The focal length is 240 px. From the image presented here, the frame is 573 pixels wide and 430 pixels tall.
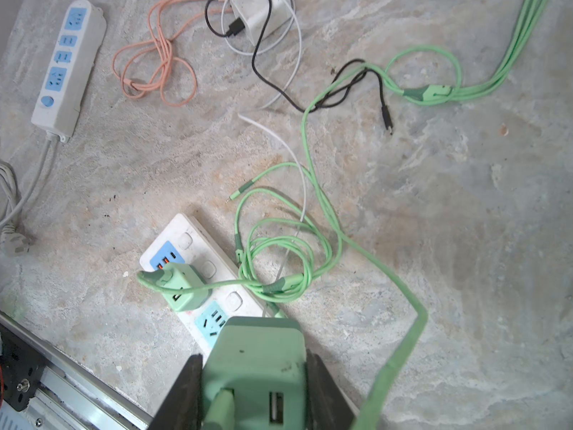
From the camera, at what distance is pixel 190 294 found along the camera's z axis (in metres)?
0.199

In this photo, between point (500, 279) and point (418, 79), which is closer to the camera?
point (500, 279)

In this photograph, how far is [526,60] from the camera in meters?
0.275

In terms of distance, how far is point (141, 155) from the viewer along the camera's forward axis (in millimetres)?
319

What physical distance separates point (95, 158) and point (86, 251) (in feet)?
0.422

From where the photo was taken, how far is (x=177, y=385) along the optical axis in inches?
2.72

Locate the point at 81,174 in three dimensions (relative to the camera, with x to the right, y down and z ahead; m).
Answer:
(-0.308, -0.057, 0.328)

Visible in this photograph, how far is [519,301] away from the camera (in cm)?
23.9

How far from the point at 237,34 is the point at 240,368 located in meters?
0.373

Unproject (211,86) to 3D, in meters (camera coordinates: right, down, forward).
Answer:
(-0.103, -0.160, 0.322)

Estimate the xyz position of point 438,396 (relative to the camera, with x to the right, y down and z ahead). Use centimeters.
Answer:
(13.8, 15.6, 23.1)

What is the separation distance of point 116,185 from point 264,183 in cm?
21.5

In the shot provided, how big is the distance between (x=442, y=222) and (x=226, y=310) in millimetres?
230

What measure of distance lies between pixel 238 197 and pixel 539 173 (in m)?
0.290

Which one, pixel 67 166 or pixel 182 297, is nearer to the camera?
pixel 182 297

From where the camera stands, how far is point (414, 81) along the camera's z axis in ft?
0.938

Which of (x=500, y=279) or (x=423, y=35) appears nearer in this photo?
(x=500, y=279)

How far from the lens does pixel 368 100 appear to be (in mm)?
289

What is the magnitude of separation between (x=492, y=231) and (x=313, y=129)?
7.75 inches

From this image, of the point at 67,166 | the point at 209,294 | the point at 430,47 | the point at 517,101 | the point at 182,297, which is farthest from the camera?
the point at 67,166

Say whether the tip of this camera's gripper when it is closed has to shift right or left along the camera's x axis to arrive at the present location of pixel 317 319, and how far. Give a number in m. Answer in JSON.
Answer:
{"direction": "right", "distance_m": 0.044}

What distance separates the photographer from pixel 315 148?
288 mm

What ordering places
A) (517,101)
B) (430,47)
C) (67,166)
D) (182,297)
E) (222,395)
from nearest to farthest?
(222,395)
(182,297)
(517,101)
(430,47)
(67,166)

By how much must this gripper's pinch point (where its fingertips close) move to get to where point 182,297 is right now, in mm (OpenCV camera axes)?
(-80, 13, 110)

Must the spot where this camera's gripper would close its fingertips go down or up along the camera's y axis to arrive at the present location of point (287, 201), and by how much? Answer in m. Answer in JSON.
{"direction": "up", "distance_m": 0.069}

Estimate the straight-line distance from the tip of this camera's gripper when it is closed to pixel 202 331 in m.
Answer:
0.175

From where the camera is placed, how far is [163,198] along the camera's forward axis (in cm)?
30.3
